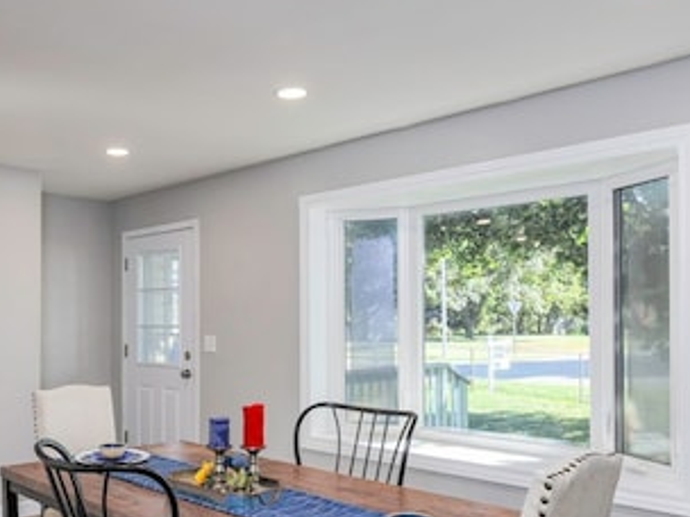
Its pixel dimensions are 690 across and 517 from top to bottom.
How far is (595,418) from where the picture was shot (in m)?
3.40

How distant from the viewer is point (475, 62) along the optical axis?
2.98 metres

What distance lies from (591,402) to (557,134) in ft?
4.04

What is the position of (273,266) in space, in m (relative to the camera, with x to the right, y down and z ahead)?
(-0.47, 0.05, 4.49)

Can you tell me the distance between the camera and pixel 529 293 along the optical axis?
377 centimetres

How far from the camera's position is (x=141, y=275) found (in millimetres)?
5503

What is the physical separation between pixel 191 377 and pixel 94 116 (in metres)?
2.18

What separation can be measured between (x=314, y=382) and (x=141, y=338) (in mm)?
1903

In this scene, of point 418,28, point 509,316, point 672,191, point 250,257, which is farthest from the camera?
point 250,257

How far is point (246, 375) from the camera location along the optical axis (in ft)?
15.0

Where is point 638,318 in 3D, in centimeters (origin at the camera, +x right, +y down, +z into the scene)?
(125, 27, 331)

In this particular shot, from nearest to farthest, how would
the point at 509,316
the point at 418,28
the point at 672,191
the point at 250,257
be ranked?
the point at 418,28, the point at 672,191, the point at 509,316, the point at 250,257

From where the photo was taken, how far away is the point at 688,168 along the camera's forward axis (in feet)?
9.95

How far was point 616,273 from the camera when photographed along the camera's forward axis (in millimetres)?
3409

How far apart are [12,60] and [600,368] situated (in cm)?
284

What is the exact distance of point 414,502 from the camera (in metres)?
2.34

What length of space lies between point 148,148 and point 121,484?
225cm

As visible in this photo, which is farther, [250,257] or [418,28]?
[250,257]

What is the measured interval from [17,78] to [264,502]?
6.56ft

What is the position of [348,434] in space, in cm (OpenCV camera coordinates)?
(1, 104, 415)

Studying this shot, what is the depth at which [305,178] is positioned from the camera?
14.4 feet

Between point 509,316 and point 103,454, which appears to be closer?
point 103,454

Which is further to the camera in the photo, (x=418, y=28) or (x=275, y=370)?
(x=275, y=370)
